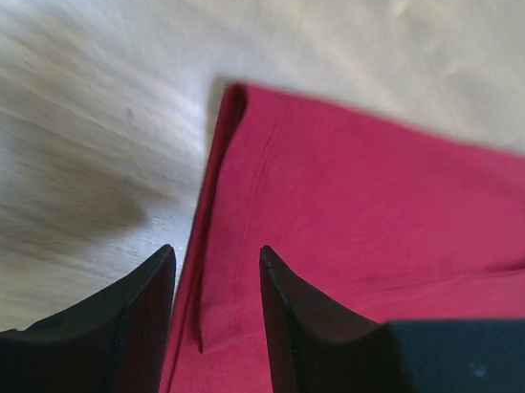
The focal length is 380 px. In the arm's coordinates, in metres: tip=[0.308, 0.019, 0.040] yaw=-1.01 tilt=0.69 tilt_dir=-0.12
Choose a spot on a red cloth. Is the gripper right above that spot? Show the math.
Red cloth: pixel (382, 211)
Spot straight below the gripper: (190, 228)
Offset right in the picture ~ 0.120 m
Offset up in the picture ~ -0.012 m (measured parallel to the ground, though from here the point appears above the landing spot)
Picture right, in the arm's axes = (cos(yaw), sin(yaw)) = (cos(-1.01), sin(-1.01)) = (0.532, -0.847)
Picture up, in the arm's axes = (-sin(yaw), cos(yaw)) = (0.847, 0.532)
Move = offset right * picture right + offset up * picture up = 0.120 * (0.532, -0.847) + (-0.012) * (0.847, 0.532) = (0.054, -0.108) m
New position = tip + move = (0.308, 0.019) + (0.054, -0.108) = (0.362, -0.089) m
Distance to move = sqrt(0.054**2 + (-0.108)**2) = 0.121 m
Lined up (within 0.02 m)? 0.121 >= 0.02, so no
